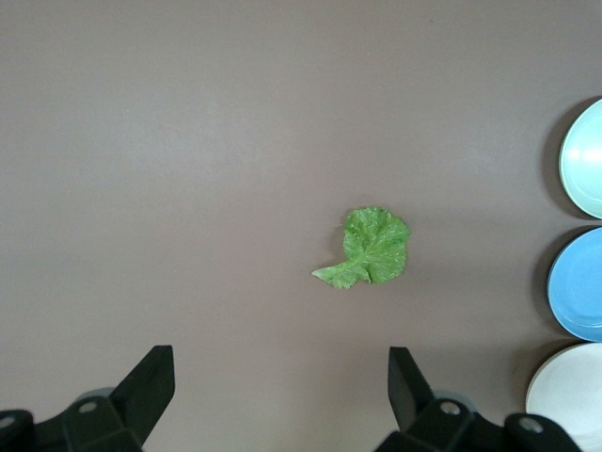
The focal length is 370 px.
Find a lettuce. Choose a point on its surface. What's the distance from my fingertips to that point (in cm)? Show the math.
Where the fingertips would meet: pixel (281, 368), depth ~ 16.4 cm
Lettuce: pixel (371, 247), depth ~ 60.1 cm
Forward = object depth - fingertip depth = 60.1 - 16.4 = 43.7 cm
Right of the fingertips ~ 12.1 cm
Down from the fingertips ~ -3.4 cm
Total distance = sqrt(forward**2 + right**2 + down**2) = sqrt(43.7**2 + 12.1**2 + (-3.4)**2) = 45.5 cm
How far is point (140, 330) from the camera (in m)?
0.64
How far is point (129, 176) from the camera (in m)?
0.60
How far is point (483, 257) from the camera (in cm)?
61.4
